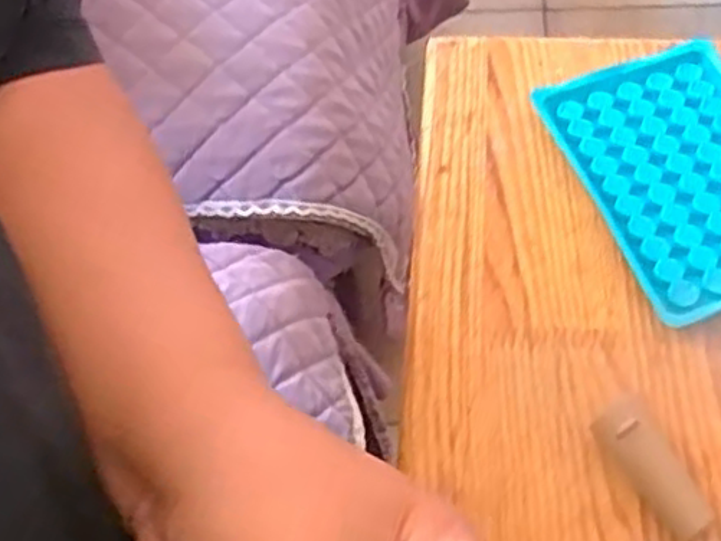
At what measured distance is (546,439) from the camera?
32.7cm

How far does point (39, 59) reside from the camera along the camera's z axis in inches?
12.57

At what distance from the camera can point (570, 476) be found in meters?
0.32

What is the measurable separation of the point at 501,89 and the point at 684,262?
0.12 m

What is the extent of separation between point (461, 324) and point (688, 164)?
0.417 feet

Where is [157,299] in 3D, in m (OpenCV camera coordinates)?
(-0.060, 0.008, 0.273)

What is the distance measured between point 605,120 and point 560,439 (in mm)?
152

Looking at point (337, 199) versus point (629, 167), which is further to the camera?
point (337, 199)

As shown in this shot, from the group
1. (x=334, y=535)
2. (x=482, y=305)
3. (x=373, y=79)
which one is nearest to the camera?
(x=334, y=535)

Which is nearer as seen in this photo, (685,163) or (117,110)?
(117,110)

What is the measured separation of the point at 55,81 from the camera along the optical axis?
0.32 meters

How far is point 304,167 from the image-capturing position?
608 mm

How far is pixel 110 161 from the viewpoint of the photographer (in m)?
0.31

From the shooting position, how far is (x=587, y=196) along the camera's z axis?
370 mm

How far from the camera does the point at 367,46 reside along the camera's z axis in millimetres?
696

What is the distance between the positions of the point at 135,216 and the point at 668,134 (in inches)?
9.23

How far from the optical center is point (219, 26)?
614 mm

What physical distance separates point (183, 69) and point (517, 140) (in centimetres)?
29.3

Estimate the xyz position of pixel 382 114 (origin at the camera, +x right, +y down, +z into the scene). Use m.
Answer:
(0.018, -0.123, 0.678)

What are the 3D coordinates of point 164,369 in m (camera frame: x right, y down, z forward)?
(-0.053, 0.027, 0.251)

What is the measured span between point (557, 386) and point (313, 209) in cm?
30.4

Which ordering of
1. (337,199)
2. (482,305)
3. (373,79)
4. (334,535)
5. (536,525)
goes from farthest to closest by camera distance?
(373,79) > (337,199) > (482,305) > (536,525) > (334,535)

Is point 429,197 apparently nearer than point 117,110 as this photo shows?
No
